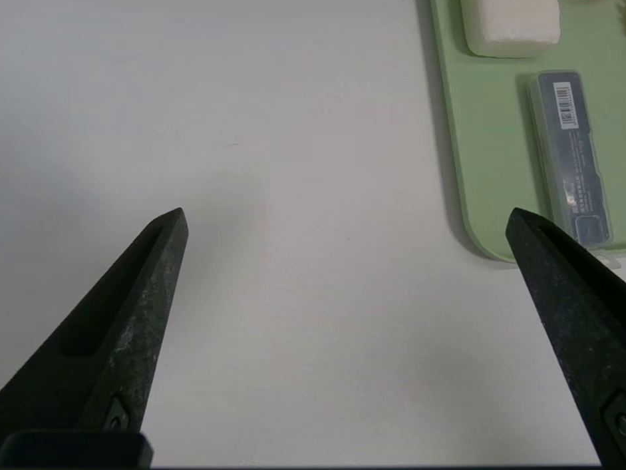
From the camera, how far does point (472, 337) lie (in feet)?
0.932

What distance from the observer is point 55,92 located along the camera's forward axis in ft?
0.886

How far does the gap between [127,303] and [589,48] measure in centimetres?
38.0

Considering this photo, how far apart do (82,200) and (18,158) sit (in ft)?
0.155

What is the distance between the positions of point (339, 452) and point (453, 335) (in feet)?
0.339

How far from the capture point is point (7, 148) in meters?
0.261

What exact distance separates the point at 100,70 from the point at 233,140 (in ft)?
0.321

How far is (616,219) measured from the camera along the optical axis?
1.012ft

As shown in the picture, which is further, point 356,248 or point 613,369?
point 356,248

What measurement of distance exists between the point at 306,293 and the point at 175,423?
11.0cm

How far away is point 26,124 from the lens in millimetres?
265

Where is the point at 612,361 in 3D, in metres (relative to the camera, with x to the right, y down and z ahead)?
(0.055, 0.023, 0.079)

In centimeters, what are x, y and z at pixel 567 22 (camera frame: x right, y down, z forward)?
(19.4, -16.3, 32.7)

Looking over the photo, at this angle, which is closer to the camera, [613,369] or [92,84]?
[613,369]

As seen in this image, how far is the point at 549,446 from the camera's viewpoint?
28.1cm

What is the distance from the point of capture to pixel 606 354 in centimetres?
8.1

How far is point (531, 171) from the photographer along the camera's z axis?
30.5 cm

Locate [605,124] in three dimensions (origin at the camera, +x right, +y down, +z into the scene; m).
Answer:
(0.218, -0.082, 0.318)

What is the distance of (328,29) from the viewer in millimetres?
302

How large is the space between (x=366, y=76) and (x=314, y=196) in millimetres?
95

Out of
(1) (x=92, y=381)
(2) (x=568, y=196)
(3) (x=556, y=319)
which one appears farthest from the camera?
(2) (x=568, y=196)

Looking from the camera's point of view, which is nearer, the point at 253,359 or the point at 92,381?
the point at 92,381

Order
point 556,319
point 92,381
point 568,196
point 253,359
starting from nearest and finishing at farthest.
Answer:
1. point 92,381
2. point 556,319
3. point 253,359
4. point 568,196
